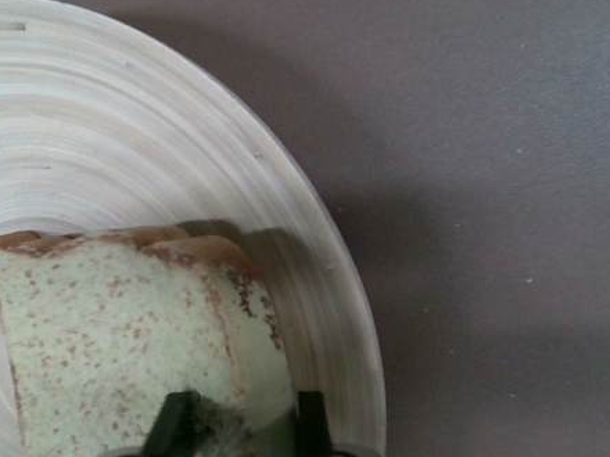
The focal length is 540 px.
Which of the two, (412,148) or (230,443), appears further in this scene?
(412,148)

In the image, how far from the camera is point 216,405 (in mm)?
144

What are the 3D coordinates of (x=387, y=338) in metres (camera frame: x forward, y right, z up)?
(0.213, 0.032, -0.043)

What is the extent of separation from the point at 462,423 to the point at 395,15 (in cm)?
15.6

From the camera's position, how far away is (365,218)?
0.21 m

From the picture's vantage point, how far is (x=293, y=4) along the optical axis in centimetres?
20.8

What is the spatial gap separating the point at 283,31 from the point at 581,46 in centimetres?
10.7

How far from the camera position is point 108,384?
0.17 meters

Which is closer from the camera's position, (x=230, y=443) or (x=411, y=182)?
(x=230, y=443)

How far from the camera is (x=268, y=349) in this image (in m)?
0.15

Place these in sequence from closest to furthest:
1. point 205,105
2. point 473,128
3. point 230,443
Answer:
point 230,443 < point 205,105 < point 473,128

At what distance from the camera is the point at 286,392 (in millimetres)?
149

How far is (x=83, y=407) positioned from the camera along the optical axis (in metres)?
0.18

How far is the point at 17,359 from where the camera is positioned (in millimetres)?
192

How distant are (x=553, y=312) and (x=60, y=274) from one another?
0.17m

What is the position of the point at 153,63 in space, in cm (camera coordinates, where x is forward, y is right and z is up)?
(17.8, -5.1, 5.6)

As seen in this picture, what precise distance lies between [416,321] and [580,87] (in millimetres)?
101

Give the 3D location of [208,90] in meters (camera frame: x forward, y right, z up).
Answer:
(0.173, -0.032, 0.045)

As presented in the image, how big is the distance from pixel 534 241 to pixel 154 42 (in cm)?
14.9

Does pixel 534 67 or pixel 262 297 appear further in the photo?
pixel 534 67

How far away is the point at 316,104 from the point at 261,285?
87mm

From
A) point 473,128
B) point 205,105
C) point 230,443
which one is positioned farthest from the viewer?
point 473,128

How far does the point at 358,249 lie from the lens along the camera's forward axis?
212 mm
